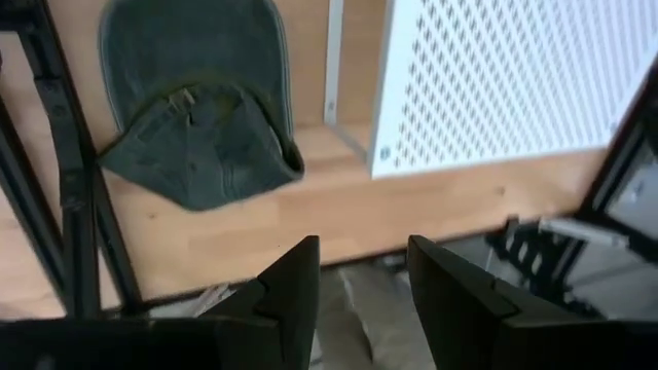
**does the rack seen at (494, 72) fall within 0.1 m of gripper tips
True or false?**
false

